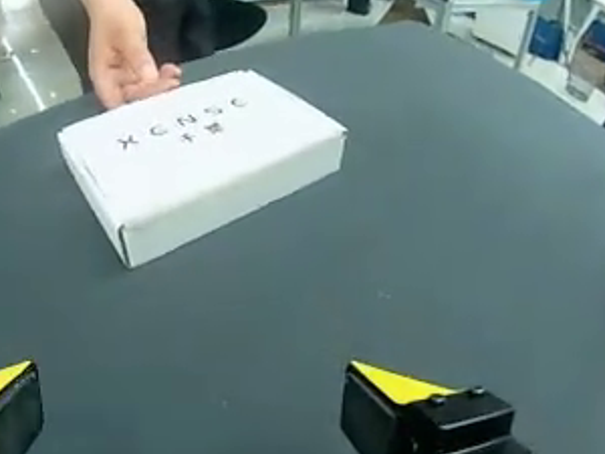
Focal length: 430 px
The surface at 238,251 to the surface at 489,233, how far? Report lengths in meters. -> 0.218 meters
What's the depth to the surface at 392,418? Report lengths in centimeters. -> 8.4 centimeters
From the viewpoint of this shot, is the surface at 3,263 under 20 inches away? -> yes
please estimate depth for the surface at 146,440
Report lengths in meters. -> 0.199 meters
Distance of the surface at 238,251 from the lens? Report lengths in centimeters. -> 30.3 centimeters
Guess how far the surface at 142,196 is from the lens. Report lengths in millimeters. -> 276 millimeters
